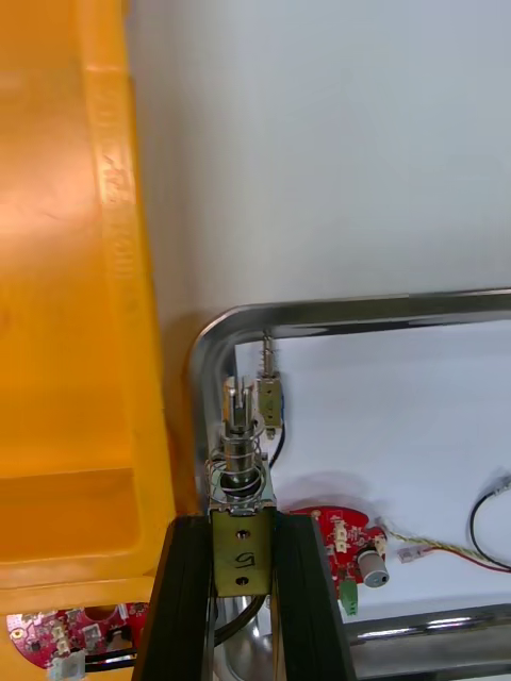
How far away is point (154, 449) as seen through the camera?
0.182m

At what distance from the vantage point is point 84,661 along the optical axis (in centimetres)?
26.0

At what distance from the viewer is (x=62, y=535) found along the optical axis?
20.2cm

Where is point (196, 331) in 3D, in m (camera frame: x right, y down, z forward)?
(-0.028, 0.001, 0.239)

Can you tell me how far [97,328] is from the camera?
0.234m

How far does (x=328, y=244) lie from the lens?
23.4 cm

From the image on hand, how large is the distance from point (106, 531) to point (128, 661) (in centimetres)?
12.5

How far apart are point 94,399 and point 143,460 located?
0.075 m

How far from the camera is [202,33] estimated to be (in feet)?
0.680

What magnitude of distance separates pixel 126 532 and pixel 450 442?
0.660 ft

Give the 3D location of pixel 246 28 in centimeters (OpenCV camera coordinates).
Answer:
(0.1, -15.2, 20.8)

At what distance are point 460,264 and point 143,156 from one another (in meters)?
0.188

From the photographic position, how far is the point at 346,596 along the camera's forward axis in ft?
0.889

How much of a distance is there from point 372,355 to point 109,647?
24.8 centimetres

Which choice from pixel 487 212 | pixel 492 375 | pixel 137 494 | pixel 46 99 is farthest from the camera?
pixel 492 375

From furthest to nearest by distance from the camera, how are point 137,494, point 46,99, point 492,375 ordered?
point 492,375 > point 46,99 > point 137,494

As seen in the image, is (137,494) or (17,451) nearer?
(137,494)

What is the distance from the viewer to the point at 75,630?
263mm

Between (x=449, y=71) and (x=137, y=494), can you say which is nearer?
(x=137, y=494)

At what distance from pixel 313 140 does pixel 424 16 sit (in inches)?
3.28

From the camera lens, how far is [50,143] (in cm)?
21.2

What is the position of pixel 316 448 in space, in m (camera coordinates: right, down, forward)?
(0.044, 0.073, 0.258)
